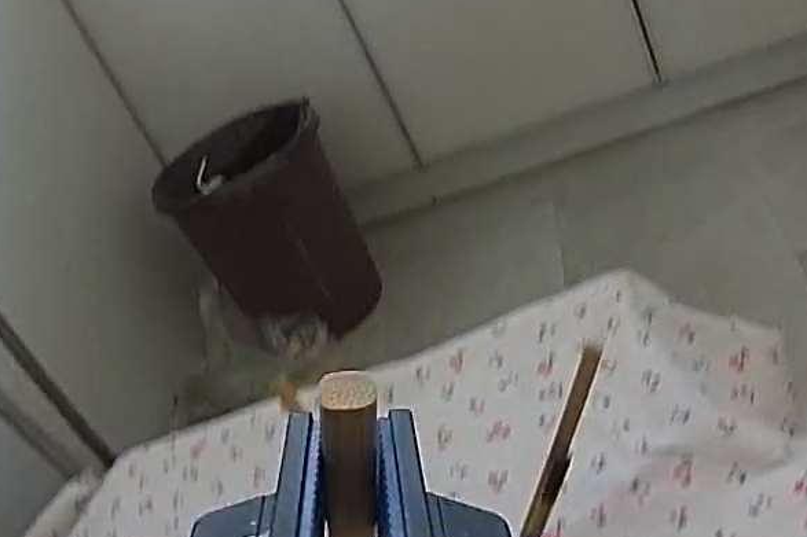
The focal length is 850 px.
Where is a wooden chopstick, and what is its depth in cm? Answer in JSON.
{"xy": [575, 415], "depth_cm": 32.3}
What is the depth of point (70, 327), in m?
1.05
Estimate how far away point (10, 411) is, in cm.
74.8
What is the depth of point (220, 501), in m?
0.62
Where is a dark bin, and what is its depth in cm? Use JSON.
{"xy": [255, 198], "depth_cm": 107.5}
